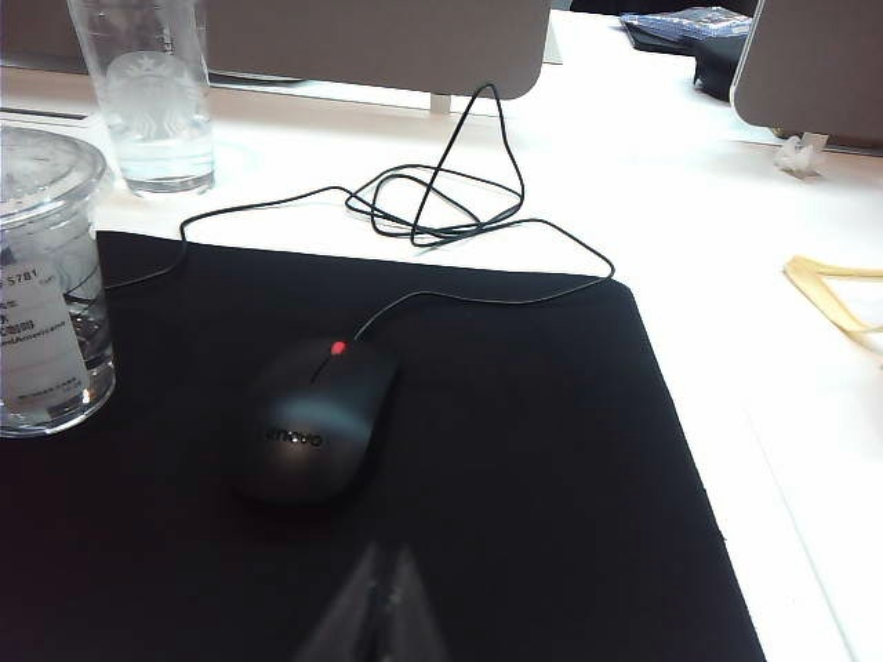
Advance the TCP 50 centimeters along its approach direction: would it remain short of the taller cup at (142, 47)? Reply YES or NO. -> NO
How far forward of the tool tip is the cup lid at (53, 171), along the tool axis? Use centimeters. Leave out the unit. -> 16.1
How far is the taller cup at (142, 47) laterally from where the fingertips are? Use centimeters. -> 19.1 left
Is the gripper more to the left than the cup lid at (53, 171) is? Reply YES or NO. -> NO
